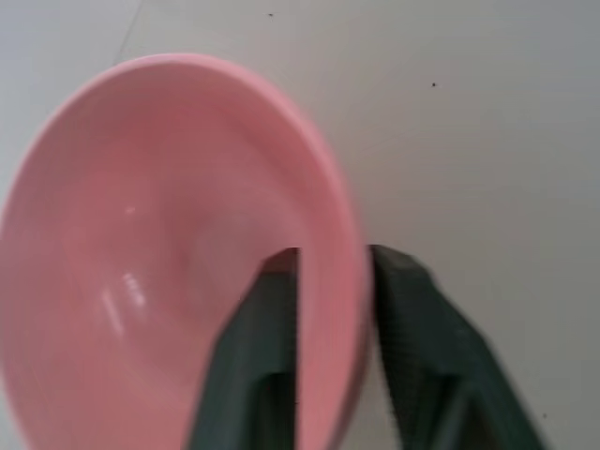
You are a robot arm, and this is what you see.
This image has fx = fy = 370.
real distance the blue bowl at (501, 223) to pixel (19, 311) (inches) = Not in the image
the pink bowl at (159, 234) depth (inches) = 5.9
